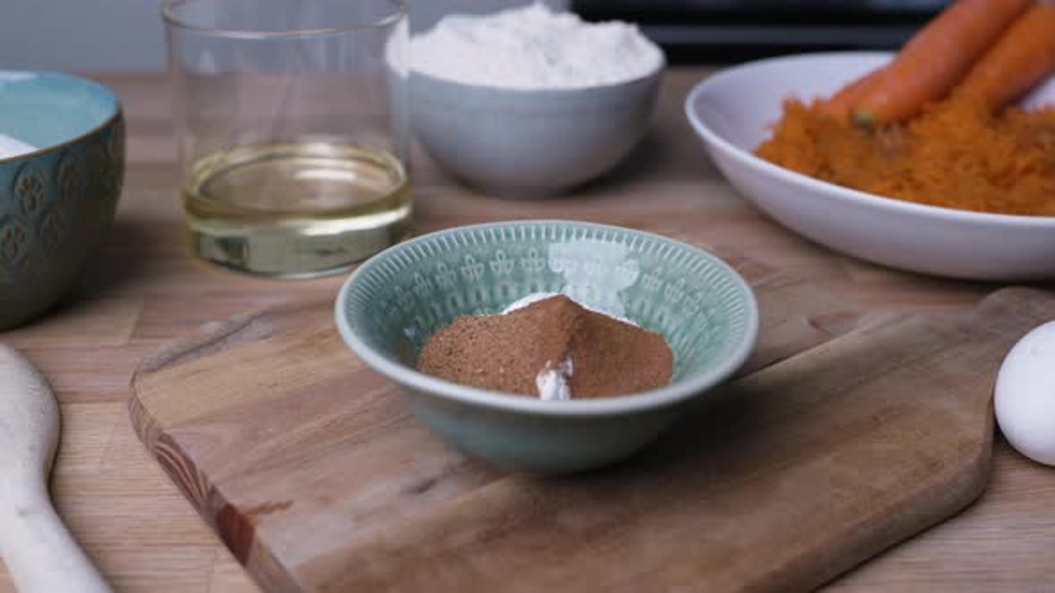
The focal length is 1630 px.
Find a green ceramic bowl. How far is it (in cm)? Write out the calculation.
Position in the image: (573, 272)
Edges: (337, 322), (755, 336)
Span in pixels = sqrt((755 - 337)^2 + (336 - 322)^2) = 418 px
True span ≈ 13.8 cm
Distance = focal length * true span / span in pixels = 1630 * 13.8 / 418 = 53.8 cm
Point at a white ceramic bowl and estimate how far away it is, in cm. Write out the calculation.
Position in the image: (530, 131)
Edges: (415, 133), (646, 129)
Span in pixels = sqrt((646 - 415)^2 + (133 - 129)^2) = 231 px
True span ≈ 10.3 cm
Distance = focal length * true span / span in pixels = 1630 * 10.3 / 231 = 72.7 cm
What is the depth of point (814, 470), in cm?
52.3
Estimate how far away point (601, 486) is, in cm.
51.3
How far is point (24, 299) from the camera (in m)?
0.61
